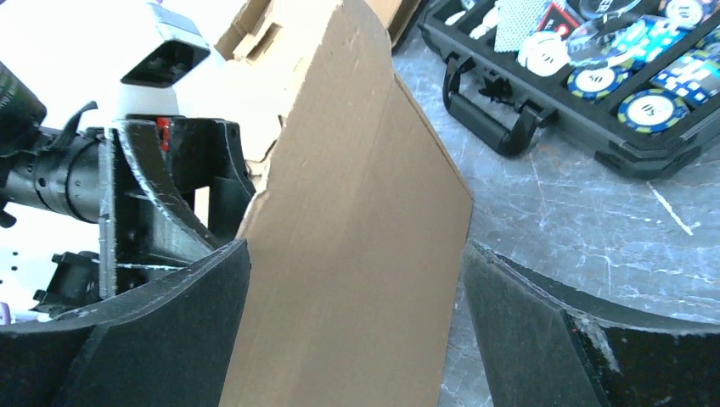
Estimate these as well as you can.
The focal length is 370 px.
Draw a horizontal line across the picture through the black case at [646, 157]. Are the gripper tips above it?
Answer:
No.
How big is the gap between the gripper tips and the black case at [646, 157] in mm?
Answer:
243 mm.
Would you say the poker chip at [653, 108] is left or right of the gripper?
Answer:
Right.
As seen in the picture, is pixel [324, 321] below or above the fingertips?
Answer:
Below.
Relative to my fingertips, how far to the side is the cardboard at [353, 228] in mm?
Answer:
Left: 1 mm.
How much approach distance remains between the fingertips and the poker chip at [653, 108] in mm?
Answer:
152 mm.
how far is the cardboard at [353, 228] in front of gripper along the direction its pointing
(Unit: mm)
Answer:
38 mm.
